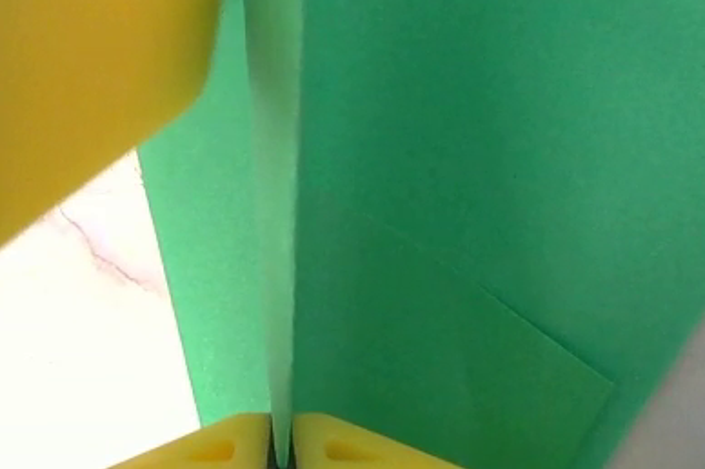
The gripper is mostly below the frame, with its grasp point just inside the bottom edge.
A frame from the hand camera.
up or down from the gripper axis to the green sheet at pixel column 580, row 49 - up
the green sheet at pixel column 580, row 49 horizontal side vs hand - right
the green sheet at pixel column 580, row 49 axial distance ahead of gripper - 0.5in
